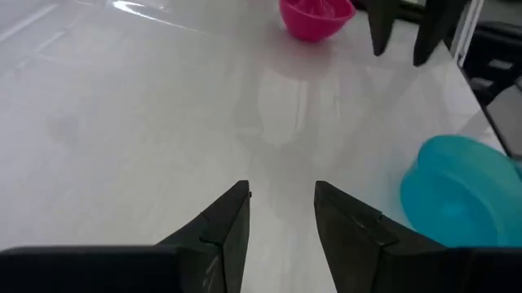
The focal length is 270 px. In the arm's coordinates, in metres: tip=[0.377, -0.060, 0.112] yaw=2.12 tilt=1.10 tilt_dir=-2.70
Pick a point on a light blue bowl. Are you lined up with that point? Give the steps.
Light blue bowl: pixel (461, 186)
Going straight down, the gripper lands at: (246, 275)
Gap right in the picture ~ 0.215 m
Gap up in the picture ~ 0.092 m
Picture right, in the arm's axes = (cos(yaw), sin(yaw)) = (cos(2.12), sin(2.12)) = (-0.522, 0.853)
Picture up, in the arm's axes = (-sin(yaw), cos(yaw)) = (-0.853, -0.522)
Move = gap right * picture right + gap up * picture up = 0.215 * (-0.522, 0.853) + 0.092 * (-0.853, -0.522) = (-0.191, 0.135) m
Goal = tip + move = (0.377, -0.060) + (-0.191, 0.135) = (0.186, 0.075) m
Length of the move = sqrt((-0.191)**2 + 0.135**2) = 0.234 m
Lined up (within 0.02 m)? 0.234 >= 0.02, so no
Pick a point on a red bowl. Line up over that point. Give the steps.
Red bowl: pixel (311, 28)
Going straight down, the gripper lands at: (246, 275)
Gap right in the picture ~ 0.068 m
Gap up in the picture ~ 0.317 m
Picture right, in the arm's axes = (cos(yaw), sin(yaw)) = (cos(2.12), sin(2.12)) = (-0.522, 0.853)
Picture up, in the arm's axes = (-sin(yaw), cos(yaw)) = (-0.853, -0.522)
Move = gap right * picture right + gap up * picture up = 0.068 * (-0.522, 0.853) + 0.317 * (-0.853, -0.522) = (-0.306, -0.107) m
Goal = tip + move = (0.377, -0.060) + (-0.306, -0.107) = (0.071, -0.167) m
Length of the move = sqrt((-0.306)**2 + (-0.107)**2) = 0.324 m
Lined up before the move (within 0.02 m)? 0.324 >= 0.02, so no
